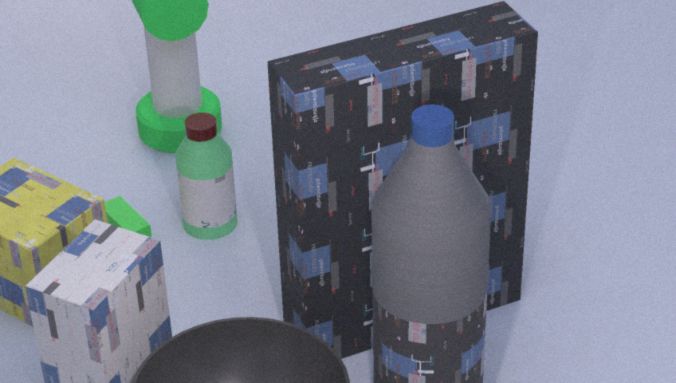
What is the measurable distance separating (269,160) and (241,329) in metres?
0.33

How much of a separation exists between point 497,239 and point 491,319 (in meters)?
0.08

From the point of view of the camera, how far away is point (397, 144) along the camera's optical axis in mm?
1178

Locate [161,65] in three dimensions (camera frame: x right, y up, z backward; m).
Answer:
(-0.180, 0.128, -1.499)

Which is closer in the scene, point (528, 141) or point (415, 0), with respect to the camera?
point (528, 141)

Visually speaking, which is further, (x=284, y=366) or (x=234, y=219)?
(x=234, y=219)

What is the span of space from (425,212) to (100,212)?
0.40 metres

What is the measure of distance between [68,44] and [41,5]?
0.336ft

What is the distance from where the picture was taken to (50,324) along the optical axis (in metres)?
1.14

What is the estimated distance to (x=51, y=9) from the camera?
1.79 meters

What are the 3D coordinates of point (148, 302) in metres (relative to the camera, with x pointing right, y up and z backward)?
(-0.152, -0.088, -1.180)

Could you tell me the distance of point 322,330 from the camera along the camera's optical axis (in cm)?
125.9

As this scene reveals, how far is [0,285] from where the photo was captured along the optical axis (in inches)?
52.31

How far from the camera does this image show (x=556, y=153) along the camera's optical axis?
60.16 inches

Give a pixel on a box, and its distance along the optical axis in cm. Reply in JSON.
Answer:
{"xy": [366, 132], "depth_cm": 115.8}

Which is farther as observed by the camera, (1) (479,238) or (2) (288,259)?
(2) (288,259)

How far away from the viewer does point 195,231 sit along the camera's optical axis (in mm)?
1425

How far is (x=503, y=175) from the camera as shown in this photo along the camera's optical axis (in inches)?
49.13
